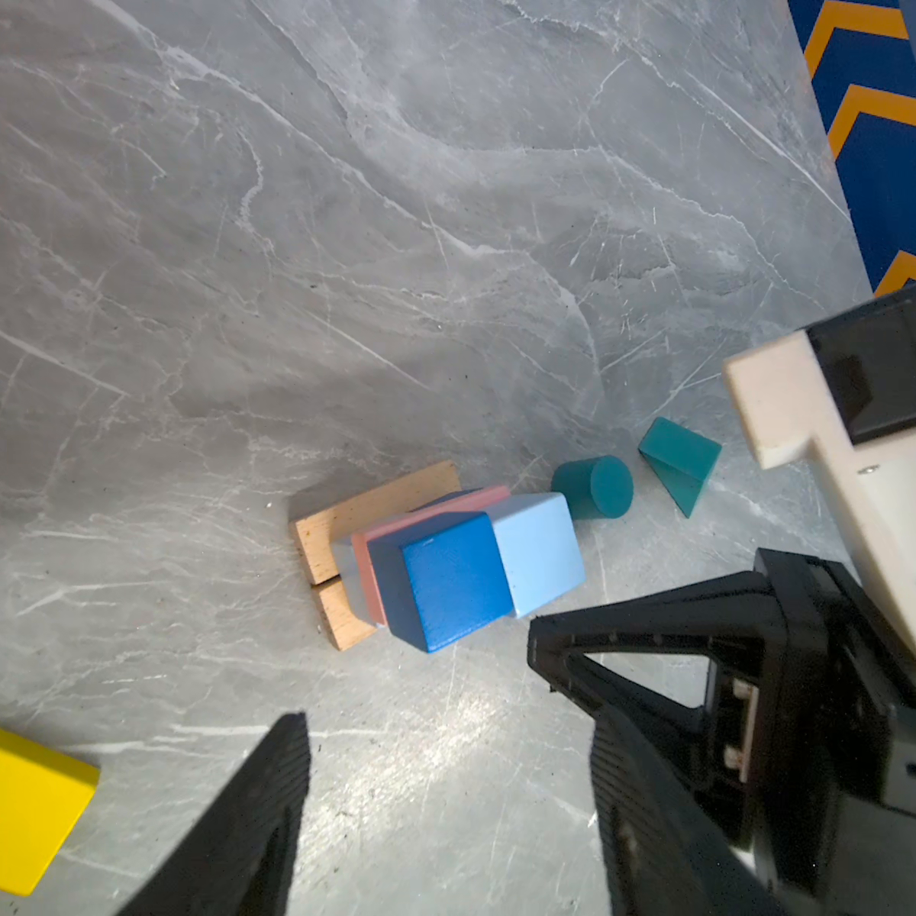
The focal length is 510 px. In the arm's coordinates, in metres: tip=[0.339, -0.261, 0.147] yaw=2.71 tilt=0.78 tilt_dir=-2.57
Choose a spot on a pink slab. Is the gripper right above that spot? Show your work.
Pink slab: pixel (361, 555)
Going straight down, the gripper lands at: (296, 635)
Gap right in the image ≈ 0.008 m
Gap up in the image ≈ 0.031 m
Image right, in the arm's axes = (cos(yaw), sin(yaw)) = (cos(2.71), sin(2.71)) = (-0.908, 0.418)
Image up, in the arm's axes = (-sin(yaw), cos(yaw)) = (-0.418, -0.908)
Move = gap right · image right + gap up · image up = 0.008 · (-0.908, 0.418) + 0.031 · (-0.418, -0.908) = (-0.020, -0.025) m
Goal = tip + move = (0.339, -0.261) + (-0.020, -0.025) = (0.319, -0.286) m
Length of the move = √((-0.020)² + (-0.025)²) = 0.032 m
Lined up (within 0.02 m)? 0.032 ≥ 0.02, so no
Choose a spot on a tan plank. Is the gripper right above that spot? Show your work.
Tan plank: pixel (351, 631)
Going straight down, the gripper lands at: (296, 635)
Gap right in the image ≈ 0.018 m
Gap up in the image ≈ 0.002 m
Image right, in the arm's axes = (cos(yaw), sin(yaw)) = (cos(2.71), sin(2.71)) = (-0.908, 0.418)
Image up, in the arm's axes = (-sin(yaw), cos(yaw)) = (-0.418, -0.908)
Move = gap right · image right + gap up · image up = 0.018 · (-0.908, 0.418) + 0.002 · (-0.418, -0.908) = (-0.017, 0.006) m
Goal = tip + move = (0.339, -0.261) + (-0.017, 0.006) = (0.322, -0.255) m
Length of the move = √((-0.017)² + 0.006²) = 0.018 m
Lined up (within 0.02 m)? 0.018 < 0.02, so yes
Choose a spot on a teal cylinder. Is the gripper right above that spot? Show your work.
Teal cylinder: pixel (595, 482)
Going straight down, the gripper lands at: (296, 635)
Gap right in the image ≈ 0.135 m
Gap up in the image ≈ 0.062 m
Image right, in the arm's axes = (cos(yaw), sin(yaw)) = (cos(2.71), sin(2.71)) = (-0.908, 0.418)
Image up, in the arm's axes = (-sin(yaw), cos(yaw)) = (-0.418, -0.908)
Move = gap right · image right + gap up · image up = 0.135 · (-0.908, 0.418) + 0.062 · (-0.418, -0.908) = (-0.148, 0.000) m
Goal = tip + move = (0.339, -0.261) + (-0.148, 0.000) = (0.191, -0.261) m
Length of the move = √((-0.148)² + 0.000²) = 0.148 m
Lined up (within 0.02 m)? 0.148 ≥ 0.02, so no
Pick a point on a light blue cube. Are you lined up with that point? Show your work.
Light blue cube: pixel (540, 551)
Going straight down, the gripper lands at: (296, 635)
Gap right in the image ≈ 0.053 m
Gap up in the image ≈ 0.032 m
Image right, in the arm's axes = (cos(yaw), sin(yaw)) = (cos(2.71), sin(2.71)) = (-0.908, 0.418)
Image up, in the arm's axes = (-sin(yaw), cos(yaw)) = (-0.418, -0.908)
Move = gap right · image right + gap up · image up = 0.053 · (-0.908, 0.418) + 0.032 · (-0.418, -0.908) = (-0.061, -0.007) m
Goal = tip + move = (0.339, -0.261) + (-0.061, -0.007) = (0.278, -0.268) m
Length of the move = √((-0.061)² + (-0.007)²) = 0.061 m
Lined up (within 0.02 m)? 0.061 ≥ 0.02, so no
